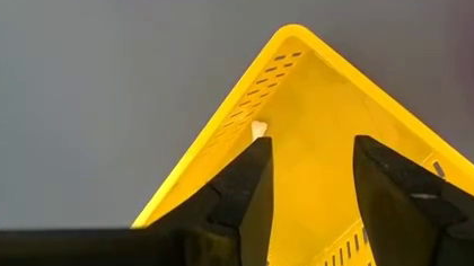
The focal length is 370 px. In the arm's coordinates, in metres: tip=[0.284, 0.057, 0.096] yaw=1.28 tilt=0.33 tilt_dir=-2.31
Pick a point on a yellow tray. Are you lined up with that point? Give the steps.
Yellow tray: at (303, 91)
Spot straight below the gripper: (349, 93)
Gap right in the picture: about -0.026 m
Gap up in the picture: about -0.001 m
Picture right, in the arm's axes = (cos(yaw), sin(yaw)) = (cos(1.28), sin(1.28)) = (0.287, 0.958)
Picture up, in the arm's axes = (-sin(yaw), cos(yaw)) = (-0.958, 0.287)
Move = gap right * picture right + gap up * picture up = -0.026 * (0.287, 0.958) + (-0.001) * (-0.958, 0.287) = (-0.007, -0.025) m
Goal = tip + move = (0.284, 0.057) + (-0.007, -0.025) = (0.277, 0.032) m
Length of the move = sqrt((-0.007)^2 + (-0.025)^2) = 0.026 m
Lined up (within 0.02 m)? 0.026 >= 0.02, so no
